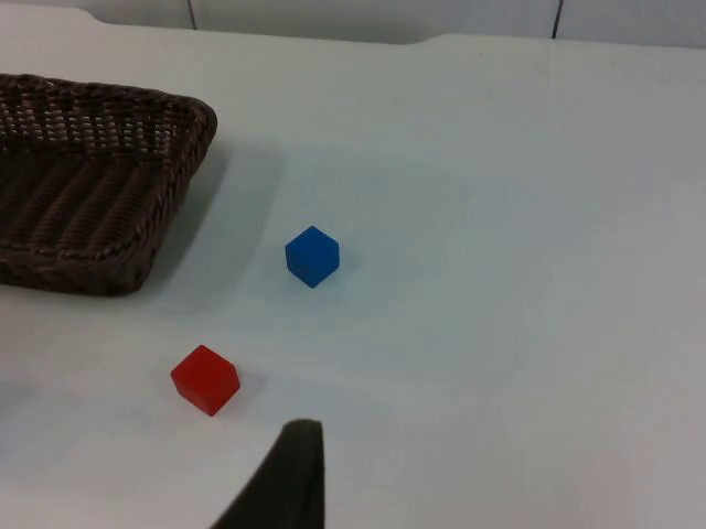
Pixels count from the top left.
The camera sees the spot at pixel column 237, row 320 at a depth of 19.3 inches.
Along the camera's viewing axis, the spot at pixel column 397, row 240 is 21.2 inches out.
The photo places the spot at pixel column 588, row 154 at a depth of 23.7 inches.
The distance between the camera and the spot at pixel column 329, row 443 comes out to 16.7 inches.
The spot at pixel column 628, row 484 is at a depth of 15.9 inches.
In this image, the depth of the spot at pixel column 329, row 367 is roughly 18.2 inches.
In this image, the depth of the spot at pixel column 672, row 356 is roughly 18.2 inches.
